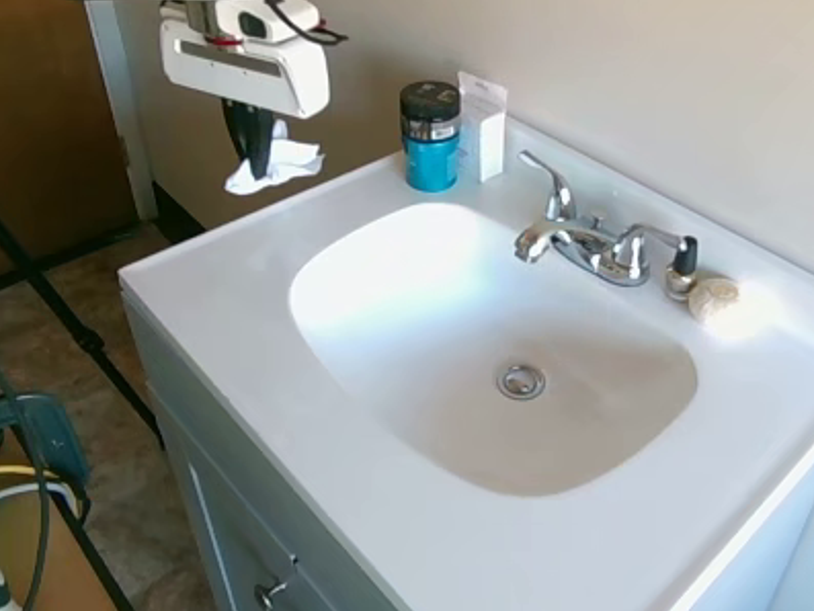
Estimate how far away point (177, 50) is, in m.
0.84
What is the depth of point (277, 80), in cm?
78.6
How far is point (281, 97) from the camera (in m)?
0.79
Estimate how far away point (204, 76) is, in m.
0.84
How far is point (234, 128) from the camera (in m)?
0.86
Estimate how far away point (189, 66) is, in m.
0.84
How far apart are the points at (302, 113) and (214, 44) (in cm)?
11.0
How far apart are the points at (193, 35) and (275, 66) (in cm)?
10.7
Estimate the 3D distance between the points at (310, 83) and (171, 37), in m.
0.18
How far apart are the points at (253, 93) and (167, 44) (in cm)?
12.0
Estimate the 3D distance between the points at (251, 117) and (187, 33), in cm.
10.4
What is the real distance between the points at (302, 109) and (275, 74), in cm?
4.3
